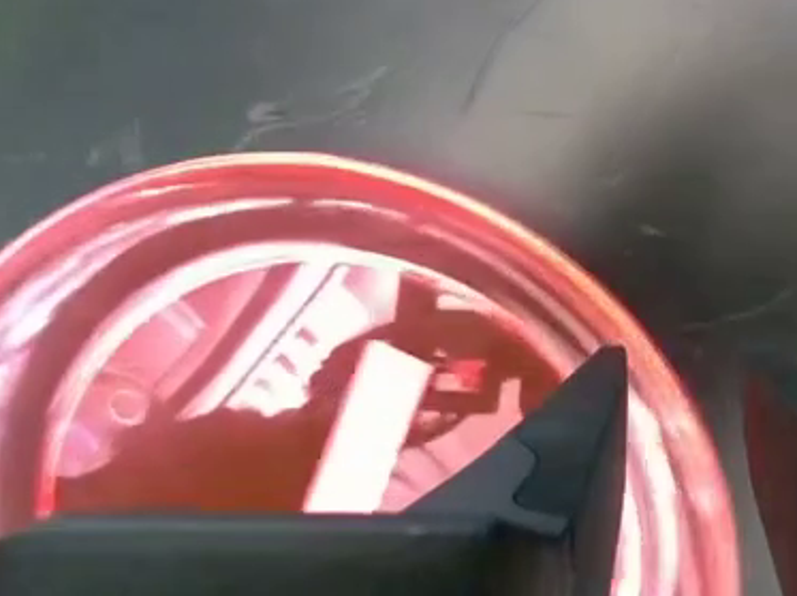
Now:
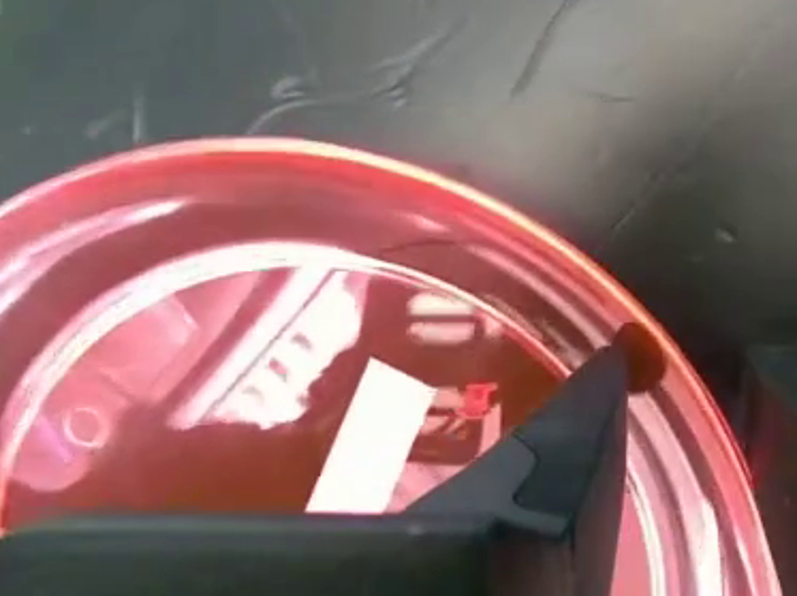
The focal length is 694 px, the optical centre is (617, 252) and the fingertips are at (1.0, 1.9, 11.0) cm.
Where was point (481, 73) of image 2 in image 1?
[431, 95]
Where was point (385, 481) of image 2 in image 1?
[383, 466]
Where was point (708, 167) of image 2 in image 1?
[636, 172]
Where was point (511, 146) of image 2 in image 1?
[463, 158]
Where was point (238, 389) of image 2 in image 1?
[248, 381]
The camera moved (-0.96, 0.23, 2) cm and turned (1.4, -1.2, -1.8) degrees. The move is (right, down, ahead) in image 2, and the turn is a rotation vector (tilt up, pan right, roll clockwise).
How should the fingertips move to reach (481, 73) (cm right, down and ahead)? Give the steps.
Same point in image 1: (431, 95)
Lens distortion: small
Without the rotation = (431, 95) rotated by (-1.4, 1.2, 1.8) degrees = (452, 108)
Shift in y = 108 - 73 = 35 px
Pixels from centre = 108 - 252 = -144 px
Depth = (focal length * move down - pixels from centre * move ahead) / shift = (694 * 0.23 - (-144) * 2) / 35 = (159.62 - (-288)) / 35 = 447.62 / 35 = 12.8 cm
Right of the camera = (x - centre x) * depth / focal length = (481 - 617) * 12.8 / 694 = -2.5 cm
Down from the camera = (y - centre y) * depth / focal length = (73 - 252) * 12.8 / 694 = -3.3 cm
Offset = (right, down, depth) - fingertips = (-2.5, -3.3, 12.8) - (1.0, 1.9, 11.0) = (-3.5, -5.2, 1.8) cm
Would closing now pinch that exact spot? no
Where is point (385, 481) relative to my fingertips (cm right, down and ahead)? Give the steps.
Same point in image 1: (383, 466)
Lens distortion: small
Without the rotation = (383, 466) rotated by (-1.4, 1.2, 1.8) degrees = (390, 476)
Shift in x = 390 - 385 = 5 px, too small to triangulate
Estimated depth ~ 12.9 cm
Right of the camera = (x - centre x) * depth / focal length = (385 - 617) * 12.9 / 694 = -4.3 cm
Down from the camera = (y - centre y) * depth / focal length = (481 - 252) * 12.9 / 694 = 4.3 cm
Offset = (right, down, depth) - fingertips = (-4.3, 4.3, 12.9) - (1.0, 1.9, 11.0) = (-5.3, 2.4, 1.9) cm
Would closing now pinch that exact spot? no
